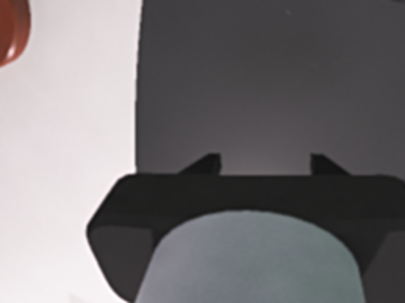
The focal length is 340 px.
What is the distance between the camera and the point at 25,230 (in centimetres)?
42.1

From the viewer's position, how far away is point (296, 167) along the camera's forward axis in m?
0.271

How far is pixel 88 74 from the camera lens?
27.8 cm

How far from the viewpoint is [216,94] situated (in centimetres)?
25.7

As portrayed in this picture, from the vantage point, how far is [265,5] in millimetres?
215

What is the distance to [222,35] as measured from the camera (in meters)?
0.233

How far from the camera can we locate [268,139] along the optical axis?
26.5cm

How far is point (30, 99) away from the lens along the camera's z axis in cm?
30.8

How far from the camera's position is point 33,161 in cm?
34.9
